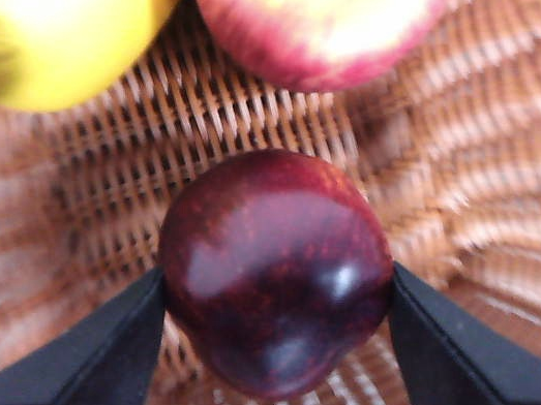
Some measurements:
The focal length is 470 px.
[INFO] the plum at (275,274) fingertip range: 0.9 in
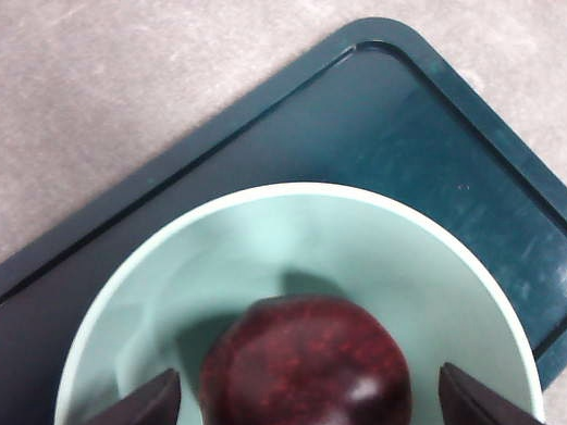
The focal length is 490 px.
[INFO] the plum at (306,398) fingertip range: 0.2 in
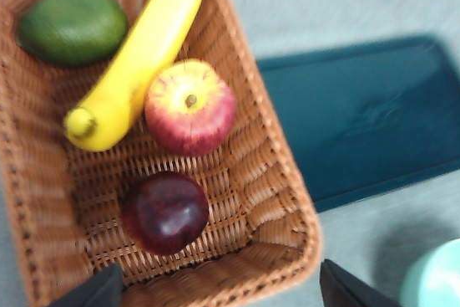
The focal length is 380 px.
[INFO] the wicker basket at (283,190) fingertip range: 6.8 in
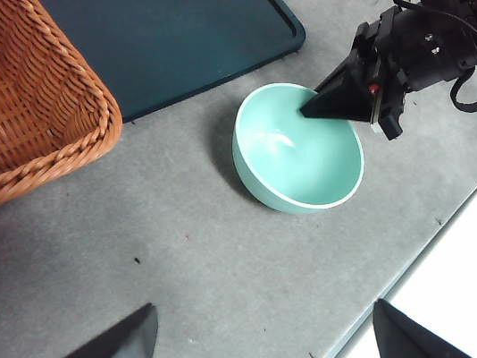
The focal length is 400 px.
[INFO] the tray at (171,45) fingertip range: 13.6 in
